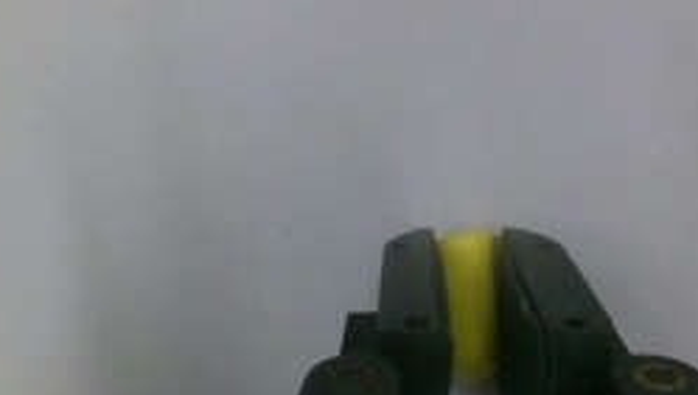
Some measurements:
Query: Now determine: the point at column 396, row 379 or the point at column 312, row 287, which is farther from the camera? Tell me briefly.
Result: Farther: the point at column 312, row 287
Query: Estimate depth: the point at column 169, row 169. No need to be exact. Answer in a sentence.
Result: It's 5 in away.
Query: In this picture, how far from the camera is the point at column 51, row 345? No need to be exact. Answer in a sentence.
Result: It's about 5 in away.
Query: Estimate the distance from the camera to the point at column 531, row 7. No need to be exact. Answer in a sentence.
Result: I'd estimate 5 in.
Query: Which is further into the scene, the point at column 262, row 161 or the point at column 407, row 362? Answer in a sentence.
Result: The more distant is the point at column 262, row 161.
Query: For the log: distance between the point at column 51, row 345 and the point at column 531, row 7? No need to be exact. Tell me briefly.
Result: Somewhere around 5 in.
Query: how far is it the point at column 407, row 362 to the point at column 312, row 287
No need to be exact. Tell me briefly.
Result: approx 2 in
